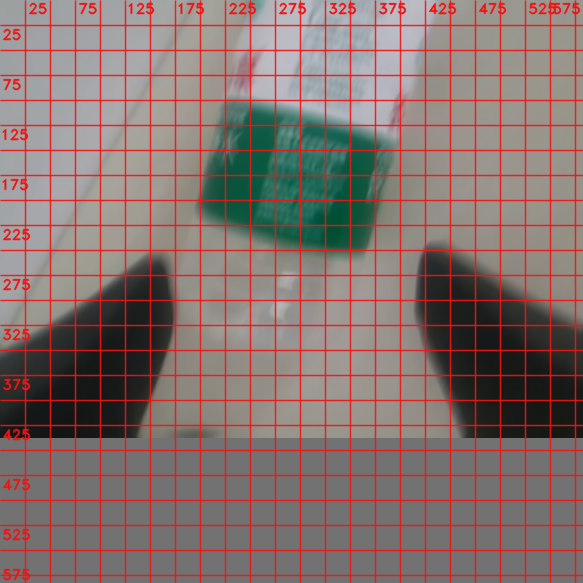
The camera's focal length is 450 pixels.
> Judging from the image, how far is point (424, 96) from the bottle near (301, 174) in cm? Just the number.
9
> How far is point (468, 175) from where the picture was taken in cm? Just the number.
17
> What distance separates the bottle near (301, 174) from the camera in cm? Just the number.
12
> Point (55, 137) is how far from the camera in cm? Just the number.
25
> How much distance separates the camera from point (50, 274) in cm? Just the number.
27
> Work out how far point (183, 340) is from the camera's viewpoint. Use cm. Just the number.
22
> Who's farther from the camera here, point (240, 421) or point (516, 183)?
point (240, 421)
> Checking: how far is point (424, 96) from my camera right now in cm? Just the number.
18
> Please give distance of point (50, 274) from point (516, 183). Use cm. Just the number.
26
